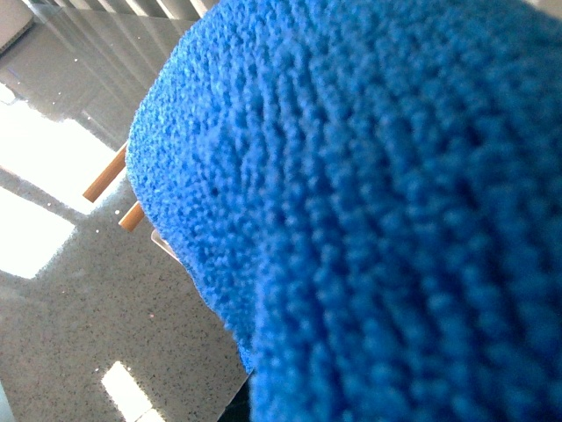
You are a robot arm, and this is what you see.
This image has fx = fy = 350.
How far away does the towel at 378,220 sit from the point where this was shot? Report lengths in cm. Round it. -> Close to 5 centimeters.
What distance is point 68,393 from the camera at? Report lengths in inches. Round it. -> Approximately 16 inches.
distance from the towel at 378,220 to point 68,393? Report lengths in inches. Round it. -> It comes to 19 inches.
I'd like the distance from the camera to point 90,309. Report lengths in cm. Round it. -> Approximately 45 centimeters.
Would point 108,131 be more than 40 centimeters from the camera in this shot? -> Yep.
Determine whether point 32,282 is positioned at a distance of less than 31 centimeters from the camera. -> Nope.
